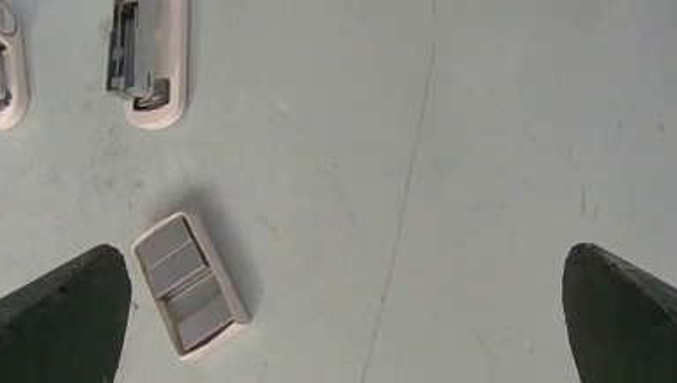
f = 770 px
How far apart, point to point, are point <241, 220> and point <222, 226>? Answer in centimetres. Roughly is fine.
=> 1 cm
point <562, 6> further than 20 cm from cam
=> yes
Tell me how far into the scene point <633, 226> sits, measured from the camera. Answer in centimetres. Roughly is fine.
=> 27 cm
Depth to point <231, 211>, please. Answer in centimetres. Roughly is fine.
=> 33 cm
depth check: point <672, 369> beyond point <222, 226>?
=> no
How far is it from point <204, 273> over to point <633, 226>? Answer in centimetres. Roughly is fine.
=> 17 cm
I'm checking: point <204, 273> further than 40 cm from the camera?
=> no
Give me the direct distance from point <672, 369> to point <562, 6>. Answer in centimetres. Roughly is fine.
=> 22 cm
